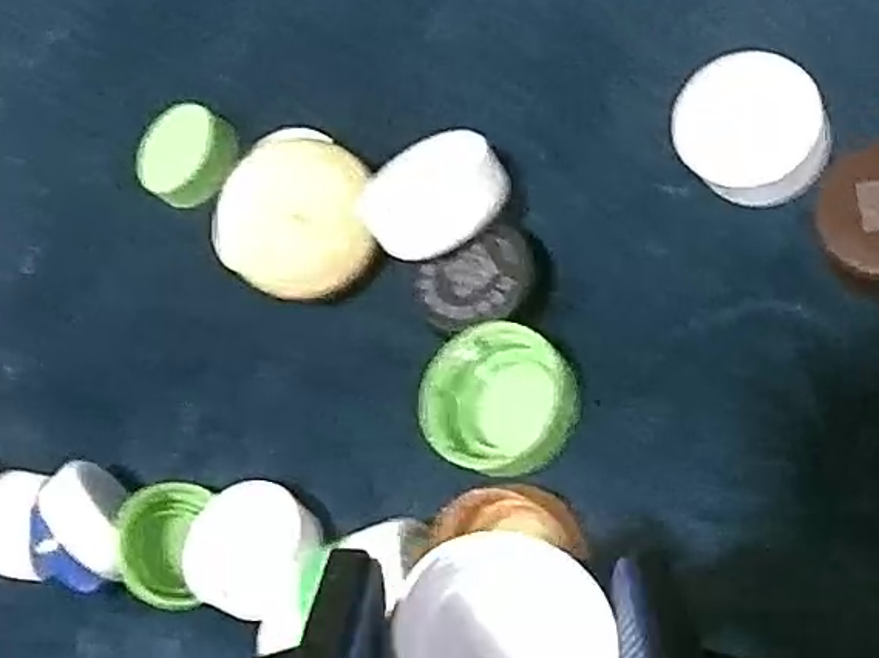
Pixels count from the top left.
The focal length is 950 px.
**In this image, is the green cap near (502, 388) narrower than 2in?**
Yes

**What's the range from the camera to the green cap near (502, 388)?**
Approximately 195mm

